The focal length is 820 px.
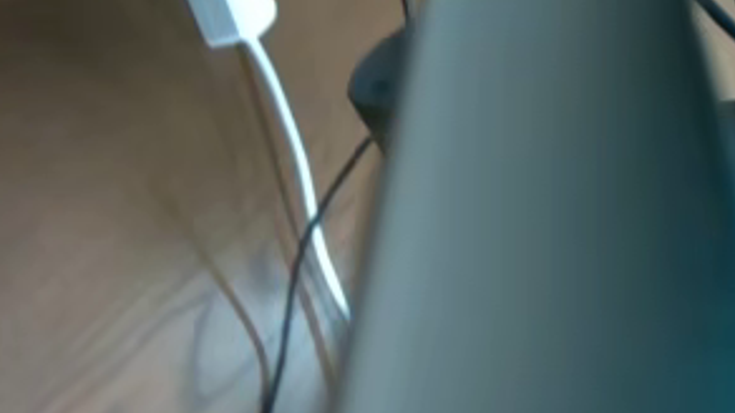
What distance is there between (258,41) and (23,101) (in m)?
0.183

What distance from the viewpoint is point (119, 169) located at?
0.434m

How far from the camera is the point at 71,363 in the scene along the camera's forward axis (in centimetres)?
39.2

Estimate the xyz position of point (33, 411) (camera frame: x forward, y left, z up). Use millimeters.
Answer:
(371, 132, -82)

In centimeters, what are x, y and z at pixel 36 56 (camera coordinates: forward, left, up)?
(39.6, 14.6, 6.9)

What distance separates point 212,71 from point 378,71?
0.285 metres

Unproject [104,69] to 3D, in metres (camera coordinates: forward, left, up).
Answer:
(0.434, 0.128, 0.070)

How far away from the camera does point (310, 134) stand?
2.027 feet

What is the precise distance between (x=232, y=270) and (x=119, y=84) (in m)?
0.128

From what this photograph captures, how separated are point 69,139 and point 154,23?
9.9cm

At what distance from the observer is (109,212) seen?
0.423 meters

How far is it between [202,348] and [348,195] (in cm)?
21.7

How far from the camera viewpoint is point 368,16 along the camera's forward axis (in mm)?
752

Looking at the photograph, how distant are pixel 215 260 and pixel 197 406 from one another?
0.080m

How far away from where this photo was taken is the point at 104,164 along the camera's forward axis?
0.425 m

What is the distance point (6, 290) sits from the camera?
36.6 centimetres

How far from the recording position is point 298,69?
2.023ft

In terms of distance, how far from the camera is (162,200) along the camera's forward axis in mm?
460
